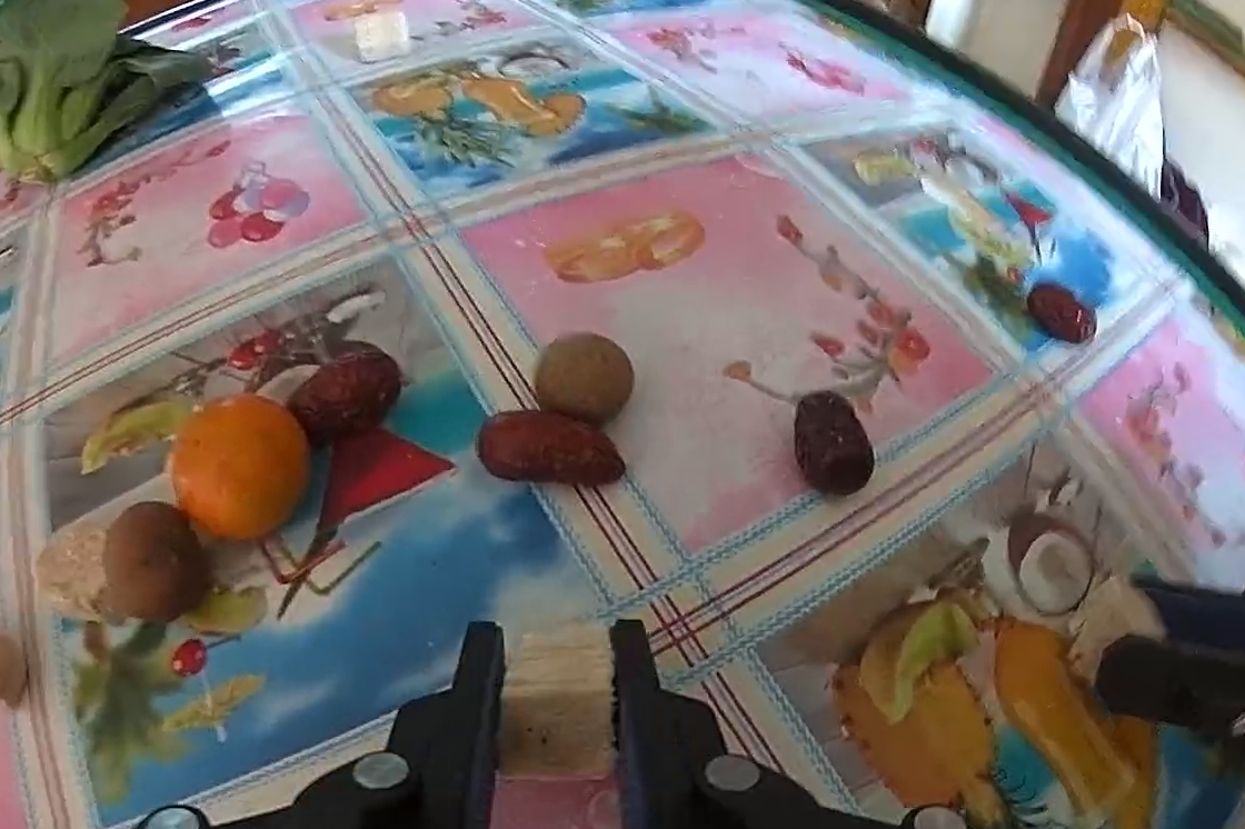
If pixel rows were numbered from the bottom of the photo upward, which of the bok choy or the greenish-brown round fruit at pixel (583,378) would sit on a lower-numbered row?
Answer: the greenish-brown round fruit
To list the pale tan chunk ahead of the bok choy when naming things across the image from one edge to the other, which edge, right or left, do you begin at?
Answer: right
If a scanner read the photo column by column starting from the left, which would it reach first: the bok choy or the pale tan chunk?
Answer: the bok choy
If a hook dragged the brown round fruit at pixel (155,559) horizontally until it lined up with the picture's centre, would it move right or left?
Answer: right
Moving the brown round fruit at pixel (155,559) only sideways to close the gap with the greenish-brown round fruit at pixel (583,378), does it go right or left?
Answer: right
